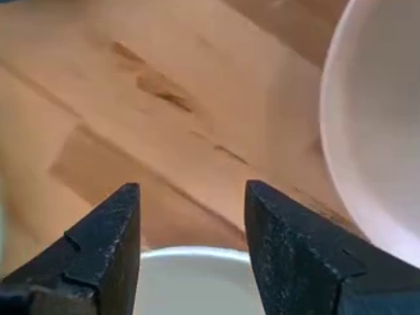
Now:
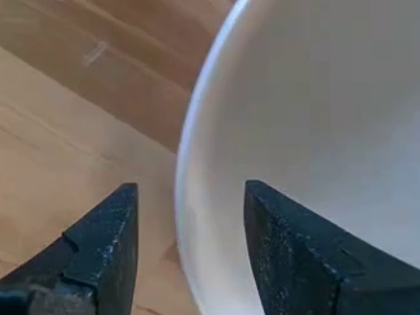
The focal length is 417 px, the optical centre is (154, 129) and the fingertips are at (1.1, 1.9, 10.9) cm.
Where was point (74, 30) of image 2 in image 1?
out of view
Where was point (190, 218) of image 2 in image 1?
[329, 124]
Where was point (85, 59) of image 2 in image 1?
[269, 6]
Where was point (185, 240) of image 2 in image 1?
[326, 139]
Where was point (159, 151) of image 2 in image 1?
[312, 70]
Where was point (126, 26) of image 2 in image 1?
out of view
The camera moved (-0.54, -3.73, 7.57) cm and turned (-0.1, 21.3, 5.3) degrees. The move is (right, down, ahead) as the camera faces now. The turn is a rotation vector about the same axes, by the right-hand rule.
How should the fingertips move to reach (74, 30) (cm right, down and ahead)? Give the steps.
In image 1: out of view, so can't triangulate
Depth ~ 11.3 cm
Right of the camera = (x - centre x) * depth / focal length = (74 - 154) * 11.3 / 417 = -2.2 cm
Down from the camera = (y - centre y) * depth / focal length = (30 - 129) * 11.3 / 417 = -2.7 cm
Offset = (right, down, depth) - fingertips = (-2.2, -2.7, 11.3) - (1.1, 1.9, 10.9) = (-3.3, -4.6, 0.4) cm
Is that point where the fingertips would close? no
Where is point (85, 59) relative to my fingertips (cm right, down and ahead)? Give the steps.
In image 1: (269, 6)
Lens distortion: small
Without the rotation = (269, 6) rotated by (0.1, -21.3, -5.3) degrees = (100, 6)
Parallax in y = 6 - 59 = -53 px
Pixels from centre = 6 - 129 = -123 px
Depth = (focal length * move down - pixels from centre * move ahead) / parallax = (417 * (-3.73) - (-123) * 7.57) / (-53) = (-1555.41 - (-931.11)) / (-53) = -624.3 / (-53) = 11.8 cm
Right of the camera = (x - centre x) * depth / focal length = (85 - 154) * 11.8 / 417 = -2.0 cm
Down from the camera = (y - centre y) * depth / focal length = (59 - 129) * 11.8 / 417 = -2.0 cm
Offset = (right, down, depth) - fingertips = (-2.0, -2.0, 11.8) - (1.1, 1.9, 10.9) = (-3.1, -3.9, 0.9) cm
Is that point where the fingertips would close? no
